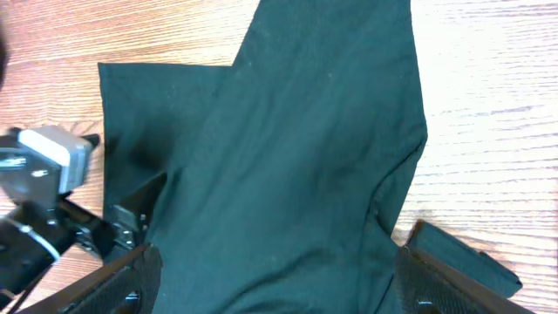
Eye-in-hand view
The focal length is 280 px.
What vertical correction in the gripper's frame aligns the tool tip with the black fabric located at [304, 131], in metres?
down 0.033
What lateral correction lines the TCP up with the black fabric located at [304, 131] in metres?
right 0.030
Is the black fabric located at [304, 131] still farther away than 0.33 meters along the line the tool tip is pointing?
No
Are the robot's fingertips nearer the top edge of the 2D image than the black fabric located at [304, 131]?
No
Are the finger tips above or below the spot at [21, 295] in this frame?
Above
